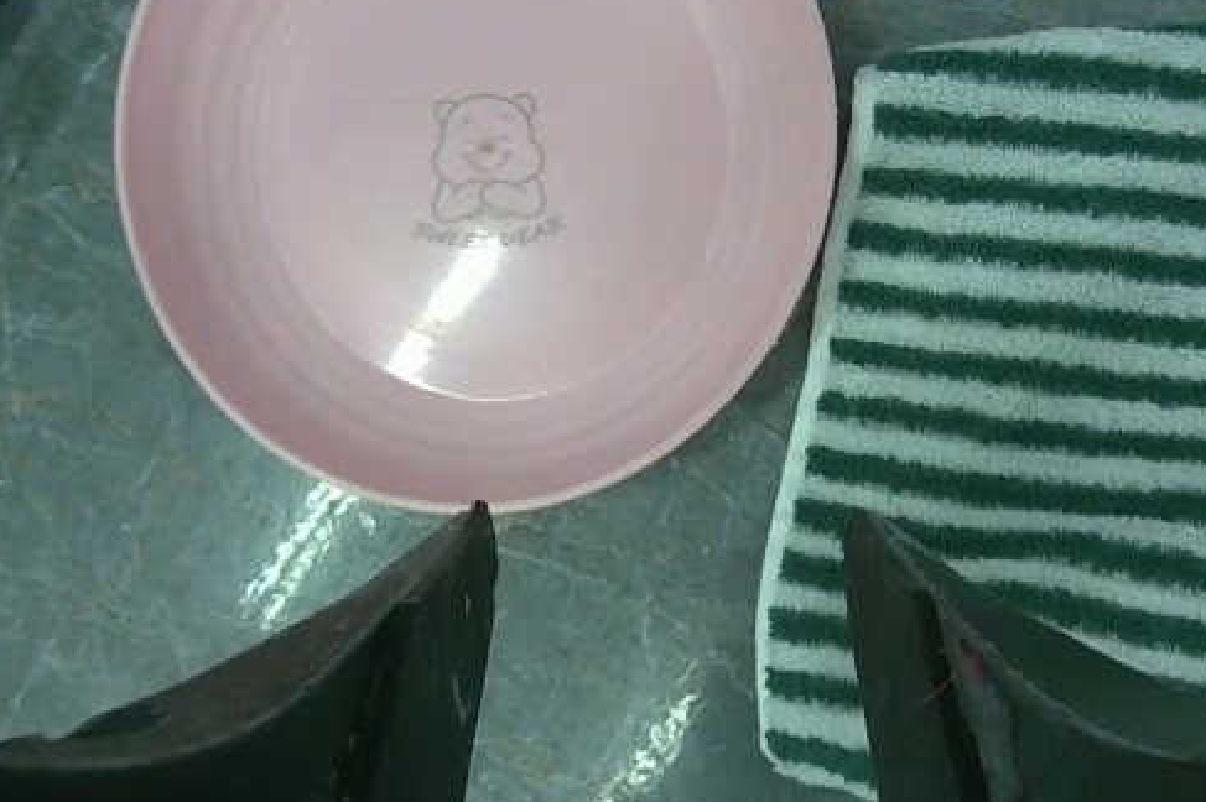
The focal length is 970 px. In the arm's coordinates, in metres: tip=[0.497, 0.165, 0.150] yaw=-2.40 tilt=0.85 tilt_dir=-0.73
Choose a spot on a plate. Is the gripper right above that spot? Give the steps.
Plate: at (474, 154)
Going straight down, the gripper lands at: (724, 463)
Error right in the picture ≈ -0.072 m
Error up in the picture ≈ 0.089 m
Picture right, in the arm's axes = (cos(yaw), sin(yaw)) = (cos(-2.40), sin(-2.40)) = (-0.737, -0.675)
Picture up, in the arm's axes = (-sin(yaw), cos(yaw)) = (0.675, -0.737)
Move = error right × picture right + error up × picture up = -0.072 × (-0.737, -0.675) + 0.089 × (0.675, -0.737) = (0.113, -0.017) m
Goal = tip + move = (0.497, 0.165) + (0.113, -0.017) = (0.610, 0.148) m
Length of the move = √(0.113² + (-0.017)²) = 0.114 m
Lined up (within 0.02 m)? 0.114 ≥ 0.02, so no
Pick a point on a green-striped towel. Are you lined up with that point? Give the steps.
Green-striped towel: at (1145, 340)
Going straight down, the gripper lands at: (724, 463)
Error right in the picture ≈ 0.111 m
Error up in the picture ≈ 0.034 m
Picture right, in the arm's axes = (cos(yaw), sin(yaw)) = (cos(-2.40), sin(-2.40)) = (-0.737, -0.675)
Picture up, in the arm's axes = (-sin(yaw), cos(yaw)) = (0.675, -0.737)
Move = error right × picture right + error up × picture up = 0.111 × (-0.737, -0.675) + 0.034 × (0.675, -0.737) = (-0.059, -0.100) m
Goal = tip + move = (0.497, 0.165) + (-0.059, -0.100) = (0.438, 0.065) m
Length of the move = √((-0.059)² + (-0.100)²) = 0.116 m
Lined up (within 0.02 m)? 0.116 ≥ 0.02, so no
